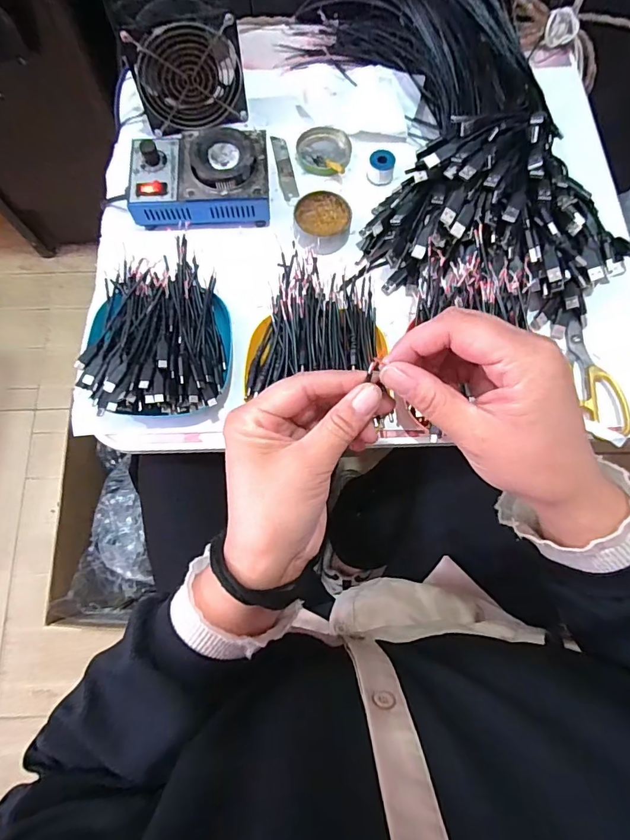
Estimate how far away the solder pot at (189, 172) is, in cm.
49.5
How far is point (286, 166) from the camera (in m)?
0.537
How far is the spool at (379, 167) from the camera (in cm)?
52.2
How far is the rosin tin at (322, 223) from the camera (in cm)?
50.2
